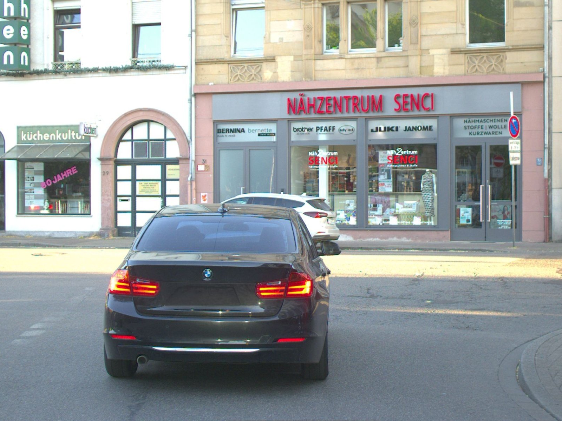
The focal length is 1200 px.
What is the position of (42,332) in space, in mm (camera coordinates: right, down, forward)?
(-2676, 1356, 13533)

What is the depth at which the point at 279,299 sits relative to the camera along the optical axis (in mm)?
8828

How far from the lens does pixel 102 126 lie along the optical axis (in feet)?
123

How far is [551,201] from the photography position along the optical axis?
32.8 m

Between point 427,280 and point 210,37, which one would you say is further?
point 210,37

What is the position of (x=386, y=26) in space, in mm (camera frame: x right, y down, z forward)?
(3543, -6150, 40470)

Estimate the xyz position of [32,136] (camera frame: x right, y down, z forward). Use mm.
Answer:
(-8011, -2366, 38810)

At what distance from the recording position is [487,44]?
3913 centimetres

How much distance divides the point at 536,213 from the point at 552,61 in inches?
164

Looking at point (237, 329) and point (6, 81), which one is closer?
point (237, 329)

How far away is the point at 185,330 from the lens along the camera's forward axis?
28.6 ft

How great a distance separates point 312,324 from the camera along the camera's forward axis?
878 centimetres

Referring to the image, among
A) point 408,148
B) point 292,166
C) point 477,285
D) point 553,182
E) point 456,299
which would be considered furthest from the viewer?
point 408,148

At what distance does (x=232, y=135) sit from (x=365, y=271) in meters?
16.0

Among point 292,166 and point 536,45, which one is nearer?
point 536,45

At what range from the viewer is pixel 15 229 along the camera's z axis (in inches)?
1552

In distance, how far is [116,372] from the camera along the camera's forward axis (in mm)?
9415

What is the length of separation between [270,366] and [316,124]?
88.8 feet

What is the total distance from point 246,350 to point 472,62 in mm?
26193

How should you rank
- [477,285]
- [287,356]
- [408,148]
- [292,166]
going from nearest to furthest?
[287,356] < [477,285] < [292,166] < [408,148]

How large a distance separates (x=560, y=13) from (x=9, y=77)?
17.6 m

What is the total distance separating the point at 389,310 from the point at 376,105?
1967 centimetres

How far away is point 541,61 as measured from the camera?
32.9 m
